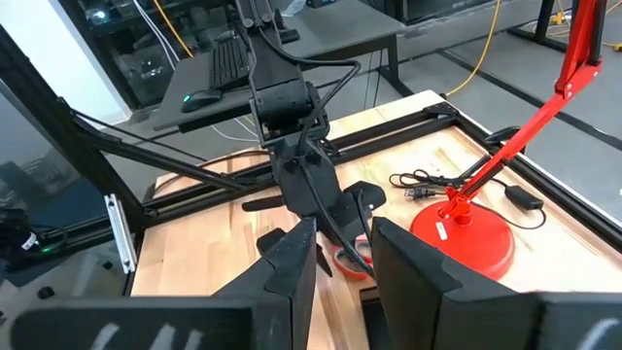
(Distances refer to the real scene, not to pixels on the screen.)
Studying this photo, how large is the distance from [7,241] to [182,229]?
13.56 inches

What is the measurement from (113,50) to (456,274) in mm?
3903

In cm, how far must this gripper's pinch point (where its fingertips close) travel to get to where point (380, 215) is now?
47.4

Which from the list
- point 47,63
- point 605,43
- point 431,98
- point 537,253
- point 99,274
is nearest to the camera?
point 537,253

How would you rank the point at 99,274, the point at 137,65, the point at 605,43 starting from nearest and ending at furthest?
the point at 99,274 < the point at 605,43 < the point at 137,65

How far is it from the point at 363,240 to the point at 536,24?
3534mm

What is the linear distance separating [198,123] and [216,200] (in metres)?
0.38

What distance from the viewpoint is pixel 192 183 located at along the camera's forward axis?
2.484 feet

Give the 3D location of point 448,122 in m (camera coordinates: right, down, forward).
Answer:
(0.303, -0.122, 0.720)

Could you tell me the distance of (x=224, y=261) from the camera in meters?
0.56

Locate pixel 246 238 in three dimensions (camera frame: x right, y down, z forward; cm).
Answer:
(-13.2, 12.0, 59.3)

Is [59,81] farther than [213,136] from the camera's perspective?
Yes

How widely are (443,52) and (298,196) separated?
3.21 metres

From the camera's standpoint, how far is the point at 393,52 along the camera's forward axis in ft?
8.95

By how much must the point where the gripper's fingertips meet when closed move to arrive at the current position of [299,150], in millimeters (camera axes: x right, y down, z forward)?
(-27, -44, 208)

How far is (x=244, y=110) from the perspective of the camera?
95.1cm

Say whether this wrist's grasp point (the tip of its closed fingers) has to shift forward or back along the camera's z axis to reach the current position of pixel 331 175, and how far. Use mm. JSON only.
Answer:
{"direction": "forward", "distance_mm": 220}

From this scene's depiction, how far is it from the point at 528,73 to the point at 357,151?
2429 mm

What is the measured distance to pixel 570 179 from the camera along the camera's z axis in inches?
62.38

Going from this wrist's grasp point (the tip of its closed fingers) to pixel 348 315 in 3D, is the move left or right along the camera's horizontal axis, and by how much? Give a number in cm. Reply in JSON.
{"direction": "right", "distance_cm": 3.4}

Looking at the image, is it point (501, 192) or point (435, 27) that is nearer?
point (501, 192)

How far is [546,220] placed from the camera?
49.0cm

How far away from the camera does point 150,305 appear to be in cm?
3.5

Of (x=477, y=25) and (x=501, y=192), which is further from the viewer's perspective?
(x=477, y=25)

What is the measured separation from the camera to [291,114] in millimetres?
370

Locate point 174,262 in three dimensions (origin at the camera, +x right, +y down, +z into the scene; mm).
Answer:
(-265, 162, 586)

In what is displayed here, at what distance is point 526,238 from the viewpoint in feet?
1.55
